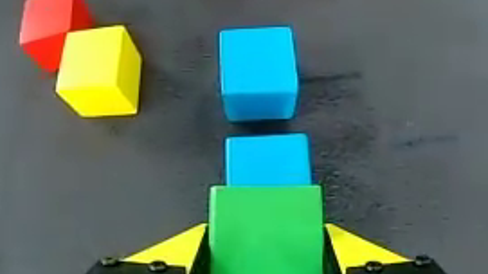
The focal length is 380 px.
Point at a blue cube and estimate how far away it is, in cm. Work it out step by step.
Position in the image: (258, 58)
Edges: (220, 76), (295, 71)
Size in the image = sqrt((295 - 220)^2 + (76 - 71)^2) = 75 px
Real size: about 3.0 cm
Distance = focal length * real size / size in the image = 380 * 3.0 / 75 = 15.2 cm
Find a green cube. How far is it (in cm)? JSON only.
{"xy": [265, 229], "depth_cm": 9.2}
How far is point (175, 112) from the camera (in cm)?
17.2
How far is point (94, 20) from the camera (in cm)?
19.3
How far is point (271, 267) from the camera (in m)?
0.088
